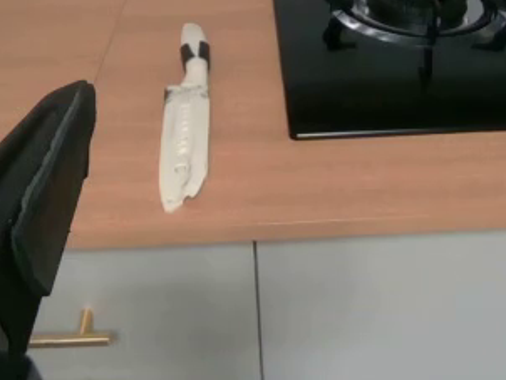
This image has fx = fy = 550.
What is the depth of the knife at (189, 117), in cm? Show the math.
True span ≈ 4.2 cm
Opposite edges: (162, 116), (207, 118)
Span in the image = √((207 - 162)² + (118 - 116)²) = 45 px
Depth = focal length · true span / span in the image = 550 · 4.2 / 45 = 51.3 cm
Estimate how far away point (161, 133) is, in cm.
48.2
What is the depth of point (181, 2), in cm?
69.2
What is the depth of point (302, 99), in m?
0.524
